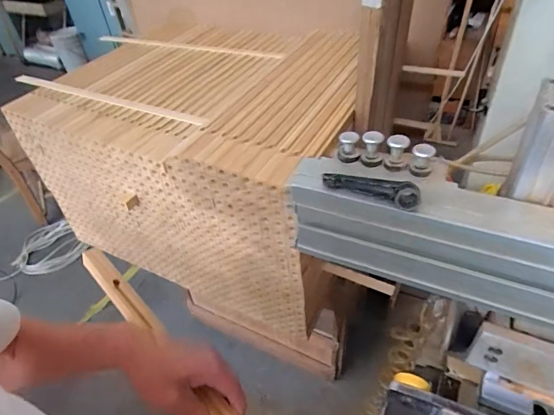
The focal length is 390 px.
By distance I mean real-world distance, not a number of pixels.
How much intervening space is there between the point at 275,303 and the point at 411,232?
0.564 meters

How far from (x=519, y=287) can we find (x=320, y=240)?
0.626 feet

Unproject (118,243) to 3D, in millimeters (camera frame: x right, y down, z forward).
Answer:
(-464, 107, 1144)

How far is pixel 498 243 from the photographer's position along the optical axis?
1.070 ft

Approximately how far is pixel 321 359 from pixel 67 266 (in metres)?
1.567

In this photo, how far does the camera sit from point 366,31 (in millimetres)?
691

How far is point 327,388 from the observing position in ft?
4.887

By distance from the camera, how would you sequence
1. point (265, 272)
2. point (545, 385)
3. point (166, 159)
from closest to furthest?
point (545, 385) < point (166, 159) < point (265, 272)

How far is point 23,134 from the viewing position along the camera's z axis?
100.8 centimetres

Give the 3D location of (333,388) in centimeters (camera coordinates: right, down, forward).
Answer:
(21.2, 68.4, 148.2)

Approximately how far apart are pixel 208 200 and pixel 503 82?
20.75 inches

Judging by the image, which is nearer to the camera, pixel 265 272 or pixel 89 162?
pixel 265 272

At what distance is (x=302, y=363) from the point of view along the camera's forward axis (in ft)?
4.954

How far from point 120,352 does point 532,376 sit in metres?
0.438

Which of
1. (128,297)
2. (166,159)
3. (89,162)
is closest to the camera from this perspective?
(128,297)

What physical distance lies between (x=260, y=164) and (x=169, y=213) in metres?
0.295

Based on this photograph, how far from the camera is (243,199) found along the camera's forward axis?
663 millimetres

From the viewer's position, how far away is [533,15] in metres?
0.530

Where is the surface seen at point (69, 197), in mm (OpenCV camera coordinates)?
(-592, -29, 1120)

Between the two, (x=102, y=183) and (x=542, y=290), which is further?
(x=102, y=183)

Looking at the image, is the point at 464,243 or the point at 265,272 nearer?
the point at 464,243

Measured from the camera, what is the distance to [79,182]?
101.2 centimetres

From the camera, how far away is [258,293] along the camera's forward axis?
88.7 centimetres
